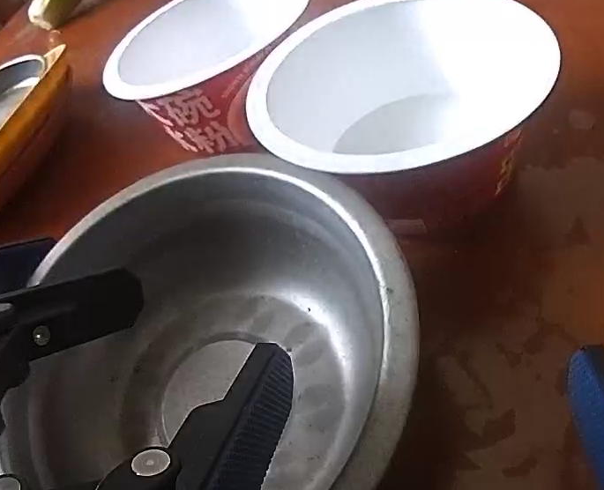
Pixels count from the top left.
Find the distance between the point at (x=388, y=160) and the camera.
About 0.147 metres

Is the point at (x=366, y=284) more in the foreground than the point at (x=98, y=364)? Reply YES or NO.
YES

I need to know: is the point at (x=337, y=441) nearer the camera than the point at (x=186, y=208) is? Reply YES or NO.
YES

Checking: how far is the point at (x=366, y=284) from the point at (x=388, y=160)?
About 0.034 metres

